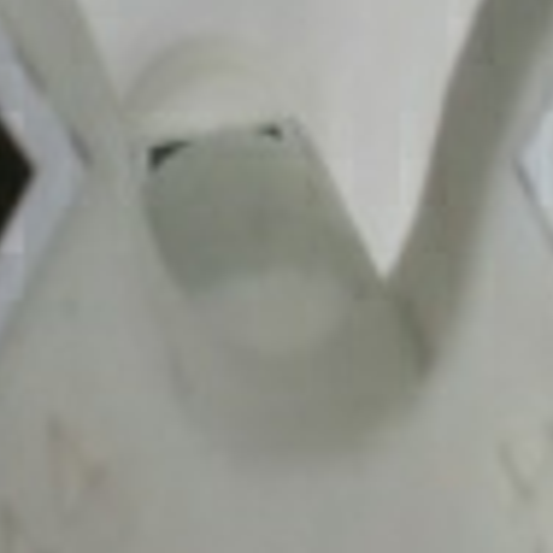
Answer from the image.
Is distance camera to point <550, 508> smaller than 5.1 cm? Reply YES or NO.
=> NO
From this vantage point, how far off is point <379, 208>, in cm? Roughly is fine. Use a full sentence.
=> Seen from the camera, point <379, 208> lies at a depth of 18 cm.
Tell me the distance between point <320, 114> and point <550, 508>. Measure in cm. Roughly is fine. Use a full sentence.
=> The 3D distance between point <320, 114> and point <550, 508> comes to 11 cm.
